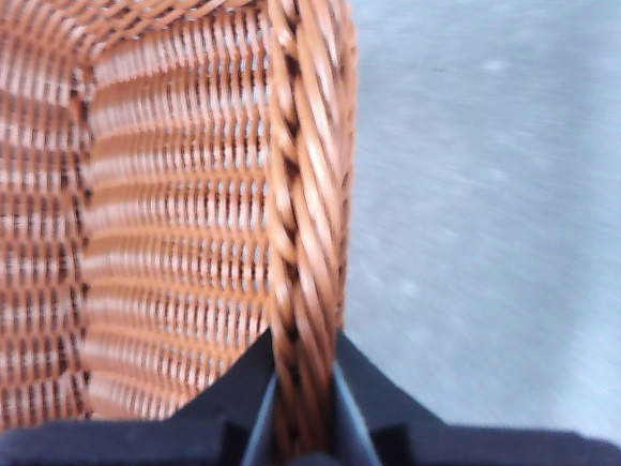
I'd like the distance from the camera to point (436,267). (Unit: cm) About 34.4 cm
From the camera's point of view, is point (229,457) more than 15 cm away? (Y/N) N
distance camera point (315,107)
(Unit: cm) About 8.9 cm
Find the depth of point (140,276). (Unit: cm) About 20.7 cm
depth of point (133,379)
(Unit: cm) About 20.8 cm
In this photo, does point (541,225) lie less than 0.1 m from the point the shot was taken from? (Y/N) N
